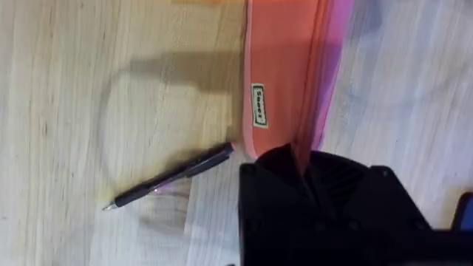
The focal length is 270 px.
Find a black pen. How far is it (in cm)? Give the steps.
Position in the image: (216, 155)
Opposite edges: (105, 210), (232, 147)
Size in the image = √((232 − 105)² + (210 − 147)²) = 142 px
Real size ≈ 14.5 cm
Depth = focal length × real size ÷ size in the image = 270 × 14.5 ÷ 142 = 27.6 cm
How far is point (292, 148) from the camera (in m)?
0.180
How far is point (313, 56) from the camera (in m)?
0.173
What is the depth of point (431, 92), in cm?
27.5
